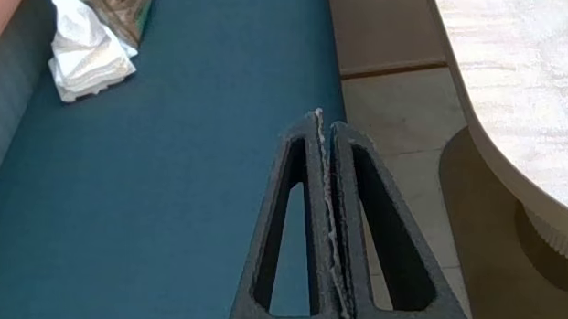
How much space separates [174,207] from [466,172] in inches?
30.26

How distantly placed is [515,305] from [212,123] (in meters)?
0.65

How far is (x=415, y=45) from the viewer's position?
1.68m

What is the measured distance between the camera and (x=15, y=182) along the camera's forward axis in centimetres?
89.5

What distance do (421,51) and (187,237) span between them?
1136 millimetres

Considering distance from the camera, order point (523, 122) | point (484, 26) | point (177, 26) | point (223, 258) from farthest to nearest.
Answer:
point (177, 26)
point (223, 258)
point (484, 26)
point (523, 122)

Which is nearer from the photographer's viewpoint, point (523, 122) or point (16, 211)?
point (523, 122)

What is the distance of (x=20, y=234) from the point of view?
818mm

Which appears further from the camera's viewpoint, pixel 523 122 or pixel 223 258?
pixel 223 258

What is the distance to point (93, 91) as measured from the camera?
1.03 meters

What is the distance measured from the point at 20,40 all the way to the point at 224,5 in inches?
15.41

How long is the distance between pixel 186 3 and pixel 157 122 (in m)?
0.37

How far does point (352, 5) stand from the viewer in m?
1.60

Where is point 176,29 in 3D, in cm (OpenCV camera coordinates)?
(-21.1, -25.4, 114.2)

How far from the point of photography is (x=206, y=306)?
2.248 ft

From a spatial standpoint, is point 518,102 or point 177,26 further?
point 177,26

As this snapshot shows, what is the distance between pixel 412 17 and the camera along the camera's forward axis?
161.7cm

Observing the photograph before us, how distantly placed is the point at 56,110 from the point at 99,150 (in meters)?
0.16

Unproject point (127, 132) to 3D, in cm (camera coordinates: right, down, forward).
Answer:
(-25.1, -4.4, 93.8)

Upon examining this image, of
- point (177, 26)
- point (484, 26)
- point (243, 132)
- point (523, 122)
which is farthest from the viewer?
point (177, 26)

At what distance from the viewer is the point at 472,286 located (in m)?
1.14

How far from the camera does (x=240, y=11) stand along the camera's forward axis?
115.8 cm

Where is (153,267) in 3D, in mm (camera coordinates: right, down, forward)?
(-165, 134, 739)
